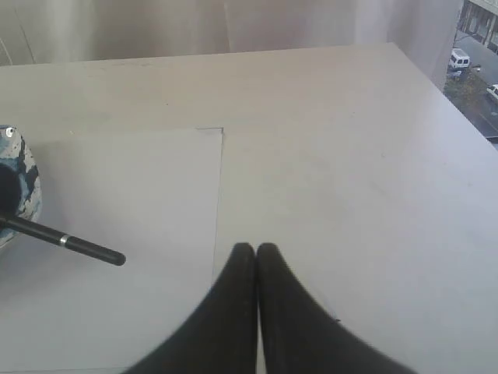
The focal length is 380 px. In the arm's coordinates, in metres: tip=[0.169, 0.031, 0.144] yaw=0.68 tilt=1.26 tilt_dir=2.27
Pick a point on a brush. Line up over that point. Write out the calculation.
Brush: at (77, 244)
Where the gripper would land: below the image
Gap right in the image ≈ -0.125 m
Gap up in the image ≈ 0.110 m
Image right, in the arm's axes = (cos(yaw), sin(yaw)) = (cos(0.68), sin(0.68)) = (0.778, 0.629)
Image up, in the arm's axes = (-sin(yaw), cos(yaw)) = (-0.629, 0.778)
Move = gap right · image right + gap up · image up = -0.125 · (0.778, 0.629) + 0.110 · (-0.629, 0.778) = (-0.166, 0.007) m
Target = tip + move = (0.169, 0.031) + (-0.166, 0.007) = (0.003, 0.038) m
Distance to move = √((-0.166)² + 0.007²) = 0.166 m
Already lined up (within 0.02 m)? 0.166 ≥ 0.02, so no
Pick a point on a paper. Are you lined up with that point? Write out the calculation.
Paper: at (132, 188)
Where the gripper would land: below the image
Gap right in the image ≈ -0.127 m
Gap up in the image ≈ 0.233 m
Image right, in the arm's axes = (cos(yaw), sin(yaw)) = (cos(0.68), sin(0.68)) = (0.778, 0.629)
Image up, in the arm's axes = (-sin(yaw), cos(yaw)) = (-0.629, 0.778)
Move = gap right · image right + gap up · image up = -0.127 · (0.778, 0.629) + 0.233 · (-0.629, 0.778) = (-0.245, 0.101) m
Target = tip + move = (0.169, 0.031) + (-0.245, 0.101) = (-0.076, 0.132) m
Distance to move = √((-0.245)² + 0.101²) = 0.265 m
Lined up (within 0.02 m)? 0.265 ≥ 0.02, so no
